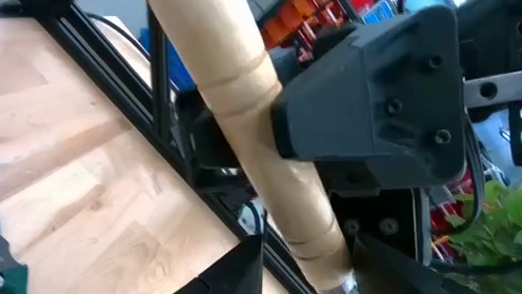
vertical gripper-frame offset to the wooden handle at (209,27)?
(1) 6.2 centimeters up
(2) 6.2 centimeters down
1
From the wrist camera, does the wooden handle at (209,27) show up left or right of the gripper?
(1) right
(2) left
2
